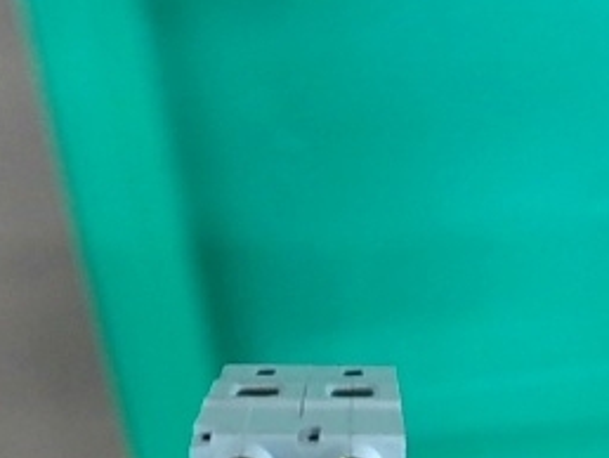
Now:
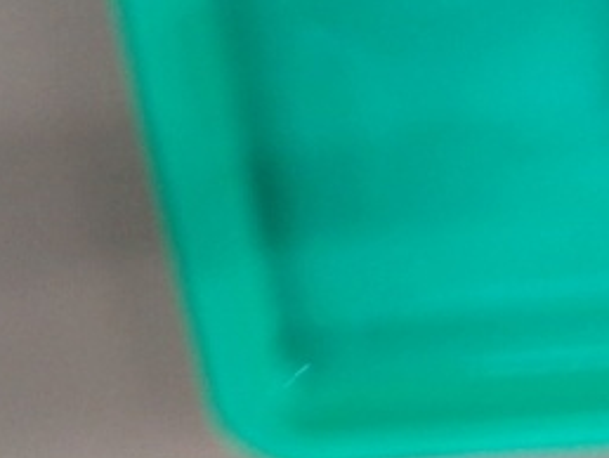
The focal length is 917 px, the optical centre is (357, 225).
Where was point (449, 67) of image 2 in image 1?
[415, 161]
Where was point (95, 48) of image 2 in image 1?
[27, 143]
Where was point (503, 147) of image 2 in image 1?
[477, 248]
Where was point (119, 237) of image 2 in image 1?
[53, 350]
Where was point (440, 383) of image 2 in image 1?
out of view
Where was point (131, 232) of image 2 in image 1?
[66, 345]
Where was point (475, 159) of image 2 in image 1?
[446, 262]
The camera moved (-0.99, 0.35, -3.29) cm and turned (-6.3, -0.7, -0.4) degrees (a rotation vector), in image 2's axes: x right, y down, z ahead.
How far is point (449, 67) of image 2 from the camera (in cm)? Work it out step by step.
In image 1: (415, 161)
Lens distortion: small
Without the rotation = (415, 161) rotated by (6.3, 0.7, 0.4) degrees = (428, 59)
Parallax in x = 428 - 449 = -21 px
Pixels from centre = 428 - 357 = 71 px
Depth = (focal length * move right - pixels from centre * move ahead) / parallax = (917 * (-0.99) - 71 * (-3.29)) / (-21) = (-907.83 - (-233.59)) / (-21) = -674.24 / (-21) = 32.1 cm
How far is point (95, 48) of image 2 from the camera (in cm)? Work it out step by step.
In image 1: (27, 143)
Lens distortion: small
Without the rotation = (27, 143) rotated by (6.3, 0.7, 0.4) degrees = (35, 38)
Parallax in x = 35 - 95 = -60 px
Pixels from centre = 35 - 357 = -322 px
Depth = (focal length * move right - pixels from centre * move ahead) / parallax = (917 * (-0.99) - (-322) * (-3.29)) / (-60) = (-907.83 - 1059.38) / (-60) = -1967.21 / (-60) = 32.8 cm
